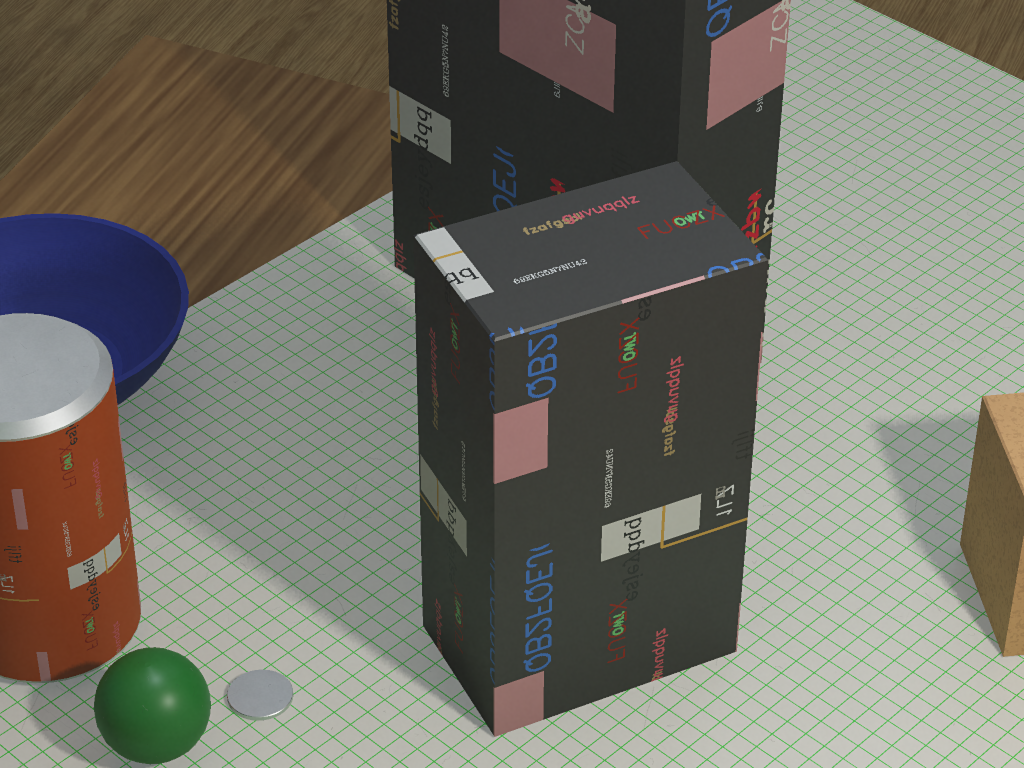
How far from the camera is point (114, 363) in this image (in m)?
1.088

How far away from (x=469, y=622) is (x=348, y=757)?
0.063m

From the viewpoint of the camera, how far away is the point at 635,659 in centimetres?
94.5

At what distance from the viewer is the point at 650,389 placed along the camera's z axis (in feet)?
2.843

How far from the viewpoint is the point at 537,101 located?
102.2cm

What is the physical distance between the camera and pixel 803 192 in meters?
1.189

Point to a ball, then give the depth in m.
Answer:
[152, 705], 0.901 m

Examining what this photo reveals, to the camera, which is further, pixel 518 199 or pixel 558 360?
pixel 518 199

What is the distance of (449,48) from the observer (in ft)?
3.431

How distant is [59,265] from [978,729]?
0.427m

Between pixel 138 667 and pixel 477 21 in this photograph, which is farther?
pixel 477 21

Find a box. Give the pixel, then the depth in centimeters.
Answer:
[585, 440], 86.7 centimeters

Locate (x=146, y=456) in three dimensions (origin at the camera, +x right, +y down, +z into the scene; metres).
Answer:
(-0.143, 0.028, 1.051)

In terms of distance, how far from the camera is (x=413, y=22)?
105.5 cm

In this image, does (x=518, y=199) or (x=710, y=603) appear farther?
(x=518, y=199)

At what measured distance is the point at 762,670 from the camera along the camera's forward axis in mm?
962

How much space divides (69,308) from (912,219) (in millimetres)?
366

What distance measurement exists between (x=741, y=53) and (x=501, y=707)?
0.253m

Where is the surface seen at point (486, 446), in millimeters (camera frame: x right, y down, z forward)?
(-8, 20, 857)
